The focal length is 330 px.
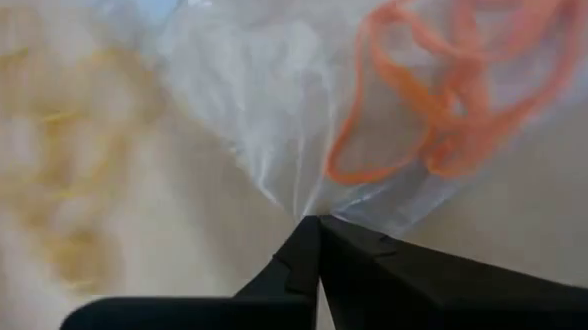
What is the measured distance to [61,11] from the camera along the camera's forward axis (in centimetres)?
12.3

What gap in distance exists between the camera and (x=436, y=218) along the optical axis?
0.097m

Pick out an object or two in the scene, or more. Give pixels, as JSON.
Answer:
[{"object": "clear bag", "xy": [255, 102]}]

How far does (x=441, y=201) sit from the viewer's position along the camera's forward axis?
0.096 metres

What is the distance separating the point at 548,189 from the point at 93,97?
0.498 ft

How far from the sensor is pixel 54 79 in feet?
0.407

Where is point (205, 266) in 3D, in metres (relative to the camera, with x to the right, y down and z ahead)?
(-0.032, 0.036, 0.113)

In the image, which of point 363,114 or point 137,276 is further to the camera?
point 137,276

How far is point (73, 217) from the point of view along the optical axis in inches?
4.93

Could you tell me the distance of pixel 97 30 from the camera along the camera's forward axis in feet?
0.389

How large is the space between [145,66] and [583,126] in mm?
134

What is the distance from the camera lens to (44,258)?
0.135 metres

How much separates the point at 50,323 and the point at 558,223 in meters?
0.200

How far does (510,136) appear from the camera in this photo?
8.9cm

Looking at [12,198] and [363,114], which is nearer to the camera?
[363,114]

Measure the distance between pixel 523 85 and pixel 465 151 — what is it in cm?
2.2

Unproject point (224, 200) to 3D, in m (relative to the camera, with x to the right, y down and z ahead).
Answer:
(-0.024, 0.012, 0.110)
